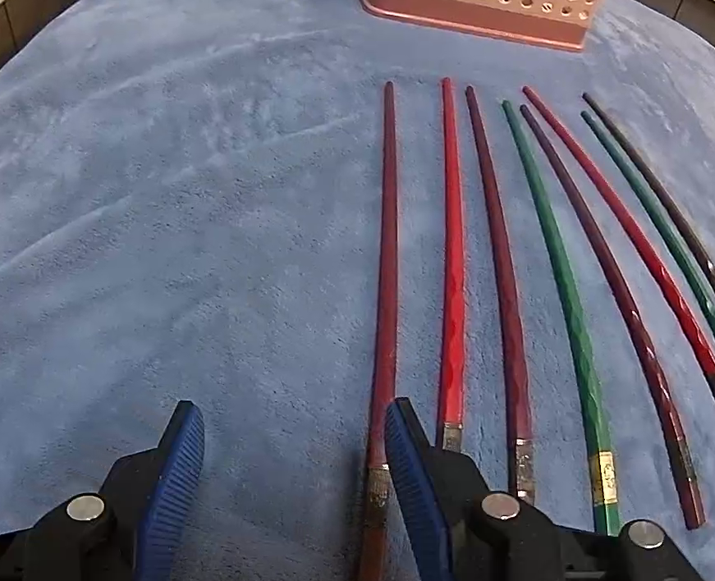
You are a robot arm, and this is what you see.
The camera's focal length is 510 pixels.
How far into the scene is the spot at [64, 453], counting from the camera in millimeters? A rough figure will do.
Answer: 136 millimeters.
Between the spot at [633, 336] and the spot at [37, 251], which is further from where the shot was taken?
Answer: The spot at [633, 336].
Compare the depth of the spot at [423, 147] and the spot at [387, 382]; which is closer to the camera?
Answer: The spot at [387, 382].
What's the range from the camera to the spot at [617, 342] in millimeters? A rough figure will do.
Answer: 199 millimeters.
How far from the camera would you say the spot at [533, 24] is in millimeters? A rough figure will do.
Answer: 325 millimeters.
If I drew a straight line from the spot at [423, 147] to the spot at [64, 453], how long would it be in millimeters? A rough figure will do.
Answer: 204 millimeters.
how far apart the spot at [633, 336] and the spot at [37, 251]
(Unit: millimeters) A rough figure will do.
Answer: 253 millimeters.
